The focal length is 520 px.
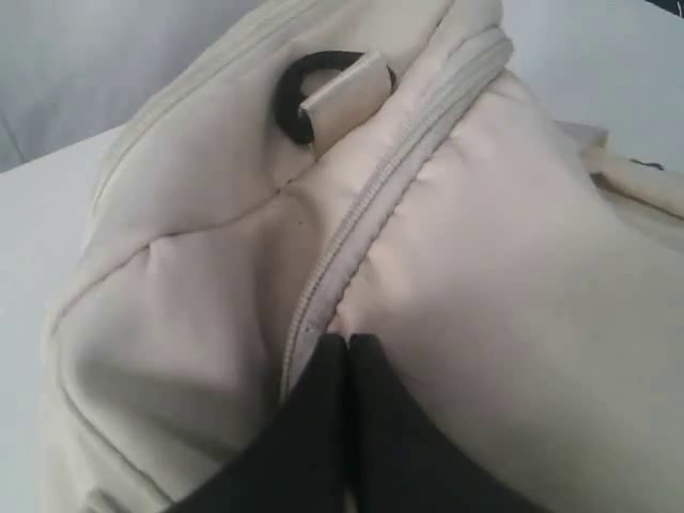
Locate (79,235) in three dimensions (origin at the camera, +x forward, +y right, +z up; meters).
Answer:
(0.358, -0.176, -0.002)

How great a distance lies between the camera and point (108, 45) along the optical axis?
0.429 meters

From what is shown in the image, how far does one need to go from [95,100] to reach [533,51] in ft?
1.404

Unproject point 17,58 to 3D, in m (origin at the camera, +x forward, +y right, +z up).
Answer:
(0.391, -0.238, 0.129)

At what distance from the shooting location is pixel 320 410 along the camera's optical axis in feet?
0.275

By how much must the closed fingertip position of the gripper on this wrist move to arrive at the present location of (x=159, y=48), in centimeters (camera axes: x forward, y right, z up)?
(34.0, -15.8, 19.1)

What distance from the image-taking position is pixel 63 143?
45.8 centimetres

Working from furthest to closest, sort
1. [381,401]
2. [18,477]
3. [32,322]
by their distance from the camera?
[32,322] > [18,477] > [381,401]

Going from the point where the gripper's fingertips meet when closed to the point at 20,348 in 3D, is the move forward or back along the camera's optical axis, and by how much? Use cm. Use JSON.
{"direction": "forward", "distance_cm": 18.1}

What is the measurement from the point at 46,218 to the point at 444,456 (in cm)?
36.9

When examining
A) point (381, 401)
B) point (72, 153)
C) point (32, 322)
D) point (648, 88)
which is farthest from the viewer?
point (648, 88)

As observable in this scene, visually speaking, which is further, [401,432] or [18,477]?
[18,477]

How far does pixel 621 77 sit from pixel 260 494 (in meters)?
0.577

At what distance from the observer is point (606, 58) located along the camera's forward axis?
55.0 centimetres

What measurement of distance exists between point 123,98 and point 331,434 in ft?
1.499

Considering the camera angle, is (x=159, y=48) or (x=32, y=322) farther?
(x=159, y=48)

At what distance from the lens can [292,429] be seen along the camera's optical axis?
78 mm

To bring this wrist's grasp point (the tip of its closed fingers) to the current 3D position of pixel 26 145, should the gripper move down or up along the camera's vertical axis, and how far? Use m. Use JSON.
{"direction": "up", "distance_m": 0.103}

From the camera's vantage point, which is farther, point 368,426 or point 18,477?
point 18,477

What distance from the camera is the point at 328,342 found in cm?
11.0

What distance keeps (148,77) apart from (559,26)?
0.442 m

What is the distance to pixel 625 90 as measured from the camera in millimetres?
512

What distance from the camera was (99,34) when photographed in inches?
16.50

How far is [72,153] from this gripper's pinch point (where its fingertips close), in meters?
0.374

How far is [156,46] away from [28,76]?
4.06 inches

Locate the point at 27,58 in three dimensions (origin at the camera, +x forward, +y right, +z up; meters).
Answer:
(0.396, -0.233, 0.130)

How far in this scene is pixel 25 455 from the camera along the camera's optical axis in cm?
26.3
